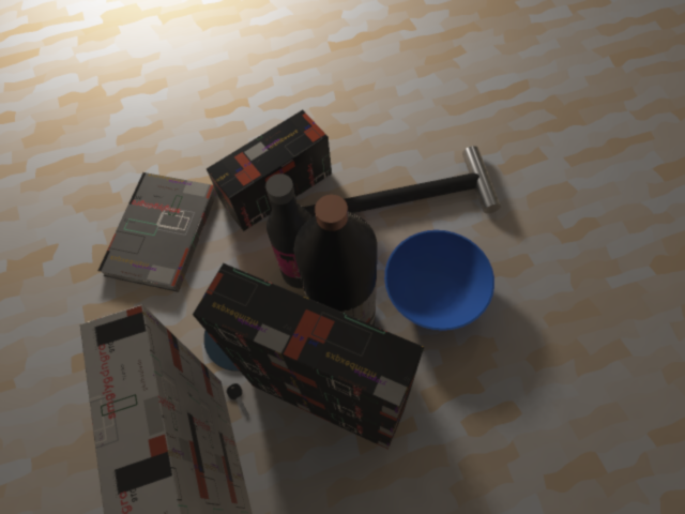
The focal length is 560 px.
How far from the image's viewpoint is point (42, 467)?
72.4 centimetres

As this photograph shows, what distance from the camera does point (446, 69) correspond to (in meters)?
0.988

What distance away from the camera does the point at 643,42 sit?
3.268 feet

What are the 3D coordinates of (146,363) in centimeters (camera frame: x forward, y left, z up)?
(47.3, 16.7, -9.0)

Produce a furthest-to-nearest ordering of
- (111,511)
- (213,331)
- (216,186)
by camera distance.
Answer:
(216,186) > (213,331) > (111,511)

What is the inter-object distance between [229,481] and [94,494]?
8.45 inches

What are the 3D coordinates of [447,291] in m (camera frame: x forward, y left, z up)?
(0.802, -0.152, -0.050)

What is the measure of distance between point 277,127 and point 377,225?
20.9 centimetres

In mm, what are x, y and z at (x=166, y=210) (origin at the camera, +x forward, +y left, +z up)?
(862, 273, 72)

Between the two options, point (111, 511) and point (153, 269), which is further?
point (153, 269)

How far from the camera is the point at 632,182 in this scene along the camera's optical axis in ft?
2.860

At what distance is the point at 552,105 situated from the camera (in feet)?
3.096

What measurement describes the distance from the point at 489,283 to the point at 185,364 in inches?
16.39

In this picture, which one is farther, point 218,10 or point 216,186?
point 218,10

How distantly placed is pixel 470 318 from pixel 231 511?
0.380 m

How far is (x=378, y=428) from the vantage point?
60.2 centimetres

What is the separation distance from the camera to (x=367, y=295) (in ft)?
2.068

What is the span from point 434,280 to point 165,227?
1.354 ft

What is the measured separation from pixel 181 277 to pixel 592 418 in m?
0.598

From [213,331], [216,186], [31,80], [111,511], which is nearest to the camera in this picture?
[111,511]

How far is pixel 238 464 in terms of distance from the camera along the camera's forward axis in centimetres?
69.8

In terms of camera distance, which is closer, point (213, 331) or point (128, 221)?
point (213, 331)

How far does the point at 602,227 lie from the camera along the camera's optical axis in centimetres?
84.0
